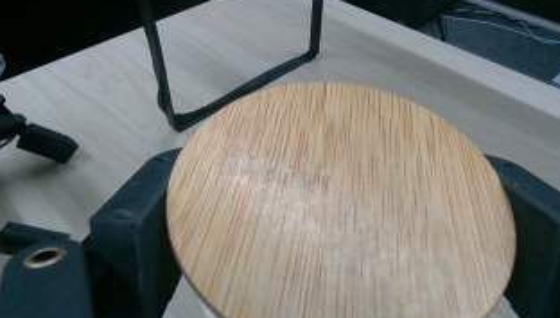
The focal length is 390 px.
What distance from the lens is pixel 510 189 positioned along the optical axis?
7.7 cm

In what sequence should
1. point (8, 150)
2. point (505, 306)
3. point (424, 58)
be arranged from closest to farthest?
point (505, 306)
point (8, 150)
point (424, 58)

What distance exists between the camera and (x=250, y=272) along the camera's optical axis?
6.6cm

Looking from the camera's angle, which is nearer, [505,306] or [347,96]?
[347,96]

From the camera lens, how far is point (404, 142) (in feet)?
0.283

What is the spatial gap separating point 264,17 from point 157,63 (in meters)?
0.267

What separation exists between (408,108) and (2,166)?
0.364m

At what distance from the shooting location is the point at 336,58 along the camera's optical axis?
0.468 meters

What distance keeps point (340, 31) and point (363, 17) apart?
61 millimetres

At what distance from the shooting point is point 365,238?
0.231 ft

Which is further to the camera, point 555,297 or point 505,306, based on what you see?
point 505,306

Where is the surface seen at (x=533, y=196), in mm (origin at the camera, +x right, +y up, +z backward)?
(48, -7, -73)

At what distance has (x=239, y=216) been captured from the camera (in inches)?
2.87

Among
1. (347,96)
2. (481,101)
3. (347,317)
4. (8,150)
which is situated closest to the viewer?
(347,317)

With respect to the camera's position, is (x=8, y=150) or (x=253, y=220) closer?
(x=253, y=220)

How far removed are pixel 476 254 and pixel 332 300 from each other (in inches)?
1.10

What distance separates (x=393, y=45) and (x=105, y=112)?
0.352 m

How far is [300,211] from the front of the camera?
0.243 ft

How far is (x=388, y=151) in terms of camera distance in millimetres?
84

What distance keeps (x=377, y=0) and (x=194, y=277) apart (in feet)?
6.030

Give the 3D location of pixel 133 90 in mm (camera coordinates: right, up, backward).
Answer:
(-155, 73, -416)

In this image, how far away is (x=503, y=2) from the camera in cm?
11.4

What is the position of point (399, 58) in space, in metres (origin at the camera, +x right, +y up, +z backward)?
(0.148, 0.124, -0.472)
